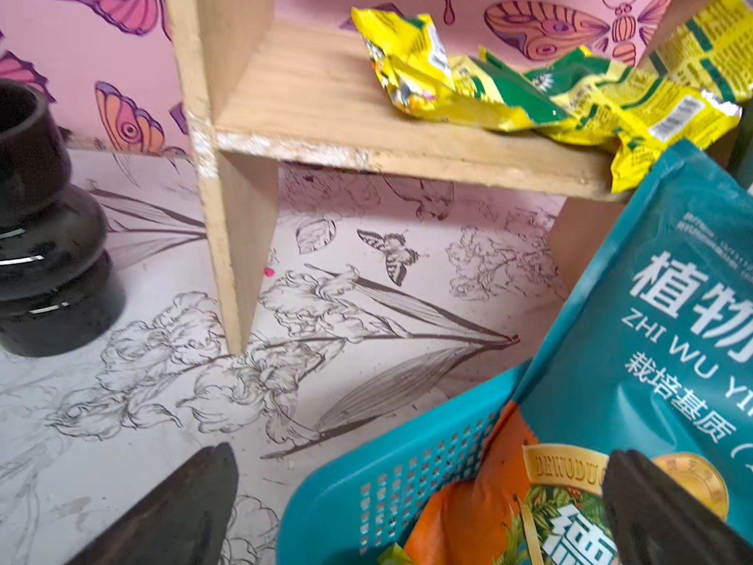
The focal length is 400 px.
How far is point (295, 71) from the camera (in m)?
0.276
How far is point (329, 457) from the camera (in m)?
0.311
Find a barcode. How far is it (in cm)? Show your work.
Pixel: (687, 109)
Endpoints: (655, 138), (697, 100)
Size in the image = √((697 - 655)² + (138 - 100)²) = 57 px
Actual size ≈ 3.9 cm
Depth = focal length · actual size / size in the image = 400 · 3.9 / 57 = 27.4 cm
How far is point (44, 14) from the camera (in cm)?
44.2
